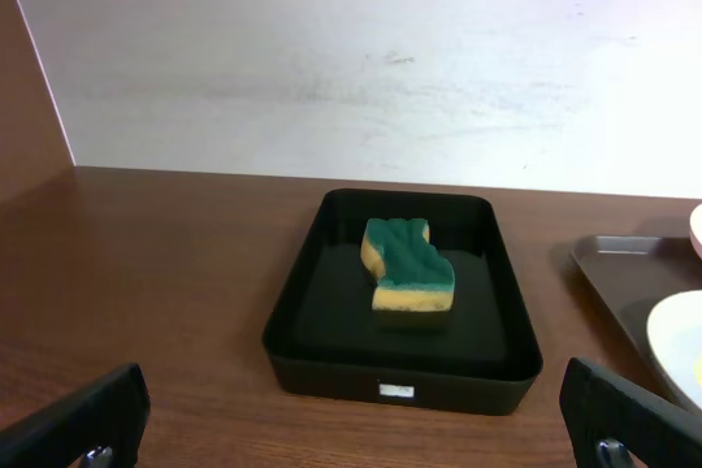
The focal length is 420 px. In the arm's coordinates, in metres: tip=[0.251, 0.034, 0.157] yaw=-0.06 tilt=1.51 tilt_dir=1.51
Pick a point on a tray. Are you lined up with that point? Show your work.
Tray: at (424, 375)
Going straight down, the gripper lands: below the image
Gap right in the image ~ 0.043 m
Gap up in the image ~ 0.118 m
Image right, in the arm's axes = (cos(yaw), sin(yaw)) = (cos(-0.06), sin(-0.06)) = (0.998, -0.060)
Image up, in the arm's axes = (-sin(yaw), cos(yaw)) = (0.060, 0.998)
Move = gap right * image right + gap up * image up = 0.043 * (0.998, -0.060) + 0.118 * (0.060, 0.998) = (0.050, 0.115) m
Target = tip + move = (0.251, 0.034) + (0.050, 0.115) = (0.301, 0.149) m
Length of the move = sqrt(0.050**2 + 0.115**2) = 0.125 m
Lined up (within 0.02 m)? 0.125 >= 0.02, so no
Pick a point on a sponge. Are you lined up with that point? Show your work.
Sponge: at (406, 265)
Going straight down, the gripper lands: below the image
Gap right in the image ~ 0.044 m
Gap up in the image ~ 0.250 m
Image right, in the arm's axes = (cos(yaw), sin(yaw)) = (cos(-0.06), sin(-0.06)) = (0.998, -0.060)
Image up, in the arm's axes = (-sin(yaw), cos(yaw)) = (0.060, 0.998)
Move = gap right * image right + gap up * image up = 0.044 * (0.998, -0.060) + 0.250 * (0.060, 0.998) = (0.059, 0.247) m
Target = tip + move = (0.251, 0.034) + (0.059, 0.247) = (0.310, 0.281) m
Length of the move = sqrt(0.059**2 + 0.247**2) = 0.254 m
Lined up (within 0.02 m)? 0.254 >= 0.02, so no
